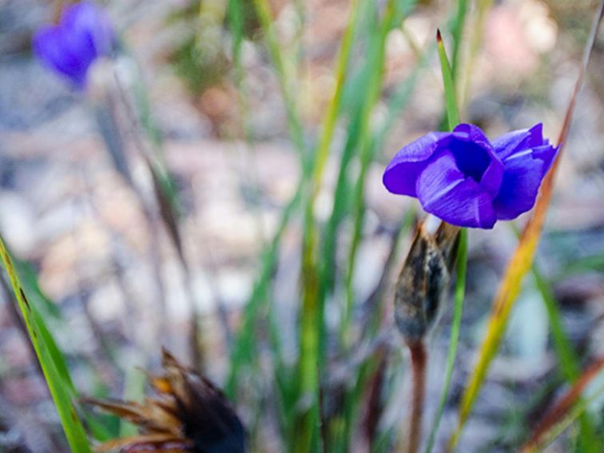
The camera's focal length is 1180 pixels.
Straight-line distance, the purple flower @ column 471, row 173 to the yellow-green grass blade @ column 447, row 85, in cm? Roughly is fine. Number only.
2

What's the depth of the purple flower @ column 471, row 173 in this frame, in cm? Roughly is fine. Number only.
21

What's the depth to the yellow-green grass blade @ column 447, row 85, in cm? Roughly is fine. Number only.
22

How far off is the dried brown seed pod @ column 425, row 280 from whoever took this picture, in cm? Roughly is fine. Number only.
23

